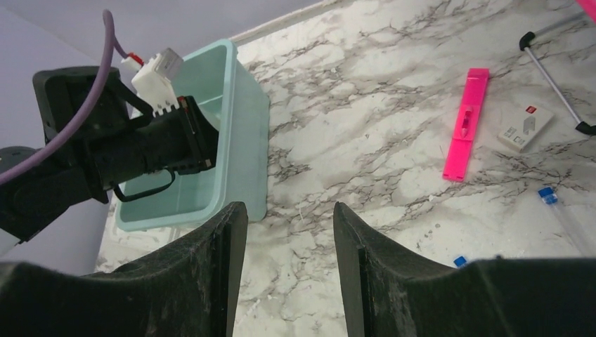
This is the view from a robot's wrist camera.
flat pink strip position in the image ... (464, 126)
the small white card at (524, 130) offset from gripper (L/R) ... 0.273m to the right
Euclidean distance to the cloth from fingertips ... Not in the image
